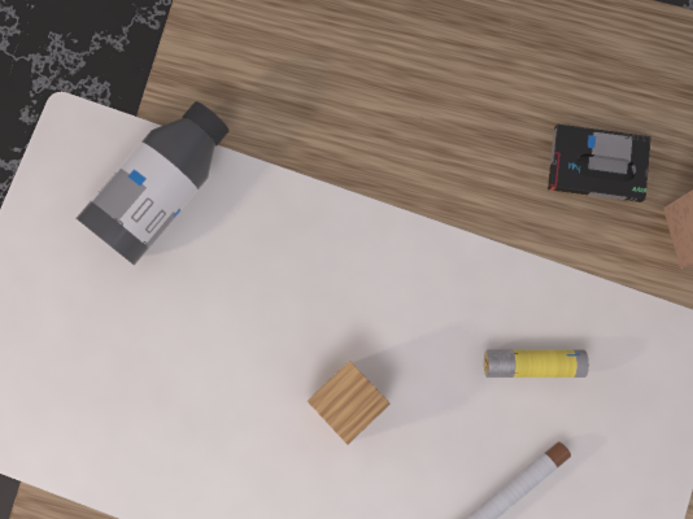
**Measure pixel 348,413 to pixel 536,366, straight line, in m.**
~0.13 m

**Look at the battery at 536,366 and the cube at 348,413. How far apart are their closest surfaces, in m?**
~0.07 m

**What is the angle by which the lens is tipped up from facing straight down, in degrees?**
~11°

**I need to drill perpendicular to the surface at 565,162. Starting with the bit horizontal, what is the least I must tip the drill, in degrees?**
~90°

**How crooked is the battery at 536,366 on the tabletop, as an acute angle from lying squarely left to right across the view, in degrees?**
~0°

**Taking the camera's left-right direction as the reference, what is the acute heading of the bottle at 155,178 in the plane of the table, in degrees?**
~52°

